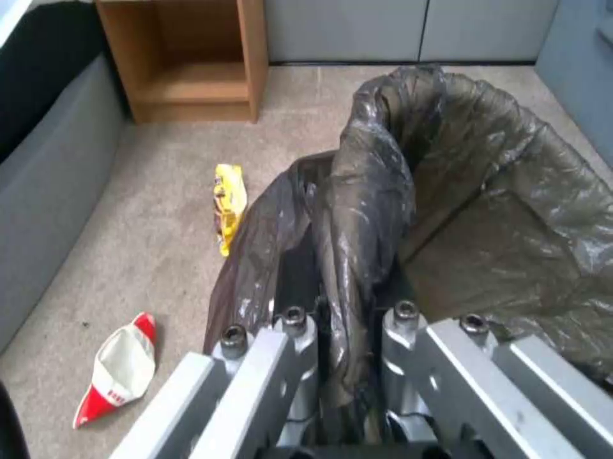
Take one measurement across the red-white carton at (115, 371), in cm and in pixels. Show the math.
True span ≈ 9.5 cm
Edge pixels: (94, 364), (149, 383)
Span in pixels = √((149 − 94)² + (383 − 364)²) = 58 px
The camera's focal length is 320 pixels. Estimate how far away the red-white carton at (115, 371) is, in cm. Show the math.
Distance = focal length × true span / span in pixels = 320 × 9.5 / 58 = 52.4 cm
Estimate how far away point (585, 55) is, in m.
0.864
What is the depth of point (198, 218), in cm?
79.0
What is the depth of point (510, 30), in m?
1.094
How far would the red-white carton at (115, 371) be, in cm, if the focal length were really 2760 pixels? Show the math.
Distance = focal length × true span / span in pixels = 2760 × 9.5 / 58 = 452.1 cm
